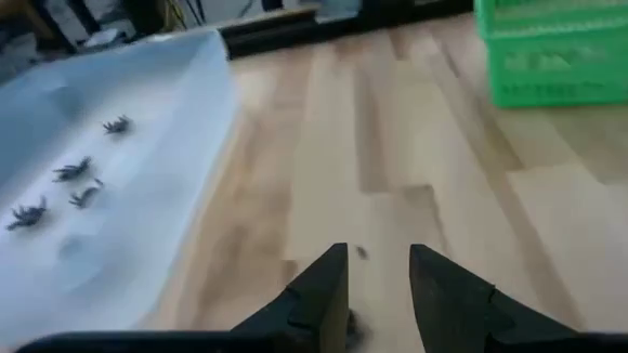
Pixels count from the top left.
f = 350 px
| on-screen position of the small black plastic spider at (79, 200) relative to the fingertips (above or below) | above |
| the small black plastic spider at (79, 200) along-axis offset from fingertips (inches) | 6 |
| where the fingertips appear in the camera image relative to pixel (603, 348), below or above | above |
